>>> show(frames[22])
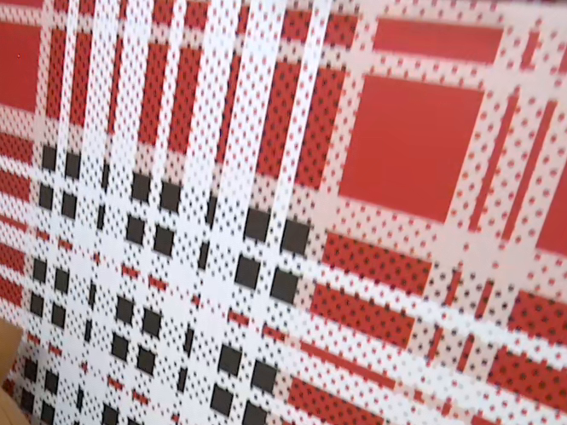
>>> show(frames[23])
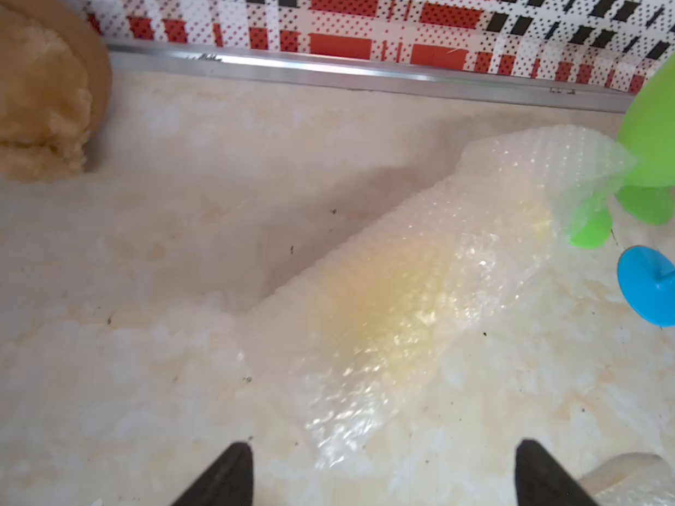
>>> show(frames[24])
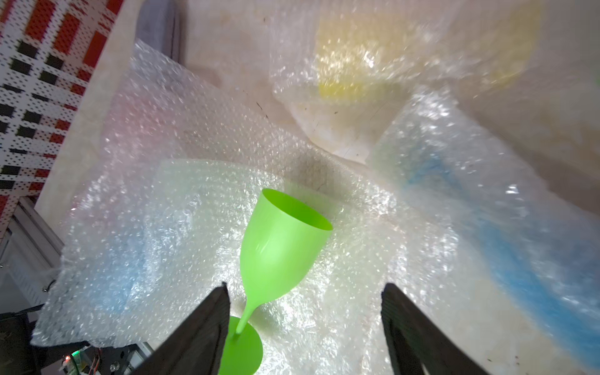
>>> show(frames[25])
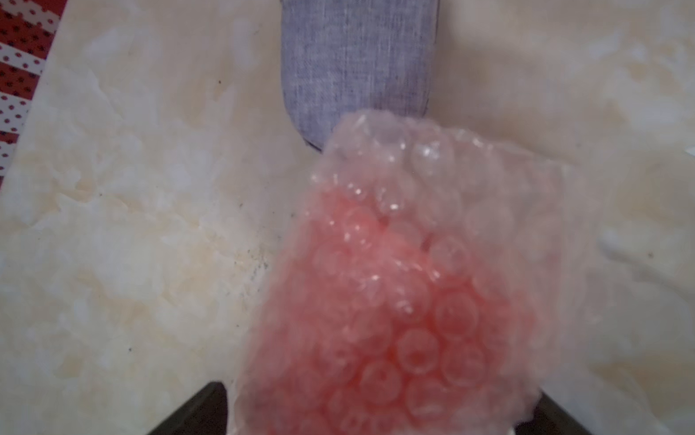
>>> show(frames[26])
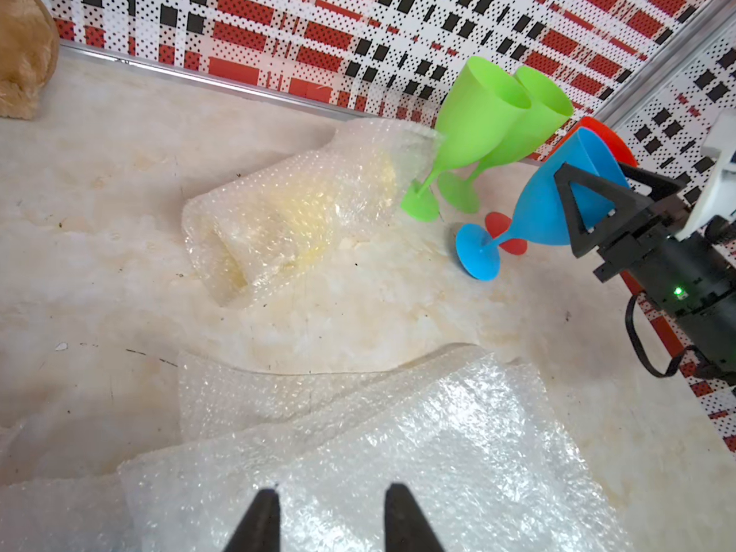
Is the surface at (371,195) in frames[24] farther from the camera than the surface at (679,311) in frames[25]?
yes
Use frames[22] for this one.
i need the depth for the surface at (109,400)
~49.7 cm
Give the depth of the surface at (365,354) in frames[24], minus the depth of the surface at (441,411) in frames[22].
-14.6 cm
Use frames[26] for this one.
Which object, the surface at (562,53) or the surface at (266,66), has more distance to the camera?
the surface at (562,53)
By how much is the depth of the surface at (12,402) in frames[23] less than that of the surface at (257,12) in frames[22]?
16.7 cm
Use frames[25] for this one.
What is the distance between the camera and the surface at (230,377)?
~17.1 cm
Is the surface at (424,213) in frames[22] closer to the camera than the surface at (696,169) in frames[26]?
yes
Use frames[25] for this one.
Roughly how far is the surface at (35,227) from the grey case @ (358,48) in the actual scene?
~22.6 cm
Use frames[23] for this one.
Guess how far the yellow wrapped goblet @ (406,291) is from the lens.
~20.8 cm
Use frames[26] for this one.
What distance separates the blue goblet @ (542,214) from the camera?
~42.7 cm
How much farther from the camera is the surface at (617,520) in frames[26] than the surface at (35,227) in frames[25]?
16.9 cm
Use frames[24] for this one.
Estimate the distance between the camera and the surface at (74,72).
~43.1 cm
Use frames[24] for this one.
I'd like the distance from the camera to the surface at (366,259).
~23.7 cm
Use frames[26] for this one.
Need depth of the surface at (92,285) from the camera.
~28.3 cm
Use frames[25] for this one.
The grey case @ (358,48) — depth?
~11.2 cm
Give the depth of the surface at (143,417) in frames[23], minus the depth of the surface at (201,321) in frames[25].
7.5 cm
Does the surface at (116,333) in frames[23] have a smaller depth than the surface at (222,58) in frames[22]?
yes
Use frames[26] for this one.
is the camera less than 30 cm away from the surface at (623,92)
no
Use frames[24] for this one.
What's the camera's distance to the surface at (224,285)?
~27.2 cm
